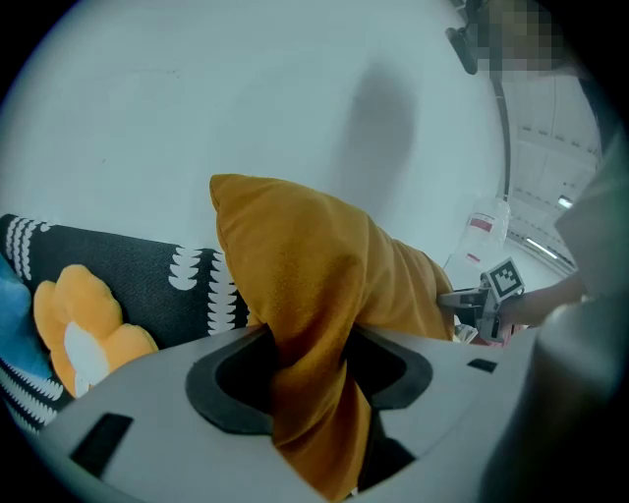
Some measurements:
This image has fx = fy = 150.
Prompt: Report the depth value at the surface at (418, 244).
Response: About 20.2 in.

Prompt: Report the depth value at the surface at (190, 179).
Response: About 7.0 in.

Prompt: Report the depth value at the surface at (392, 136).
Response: About 11.1 in.

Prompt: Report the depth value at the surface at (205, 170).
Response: About 7.3 in.

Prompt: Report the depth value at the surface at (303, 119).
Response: About 8.2 in.

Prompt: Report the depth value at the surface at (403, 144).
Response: About 12.0 in.

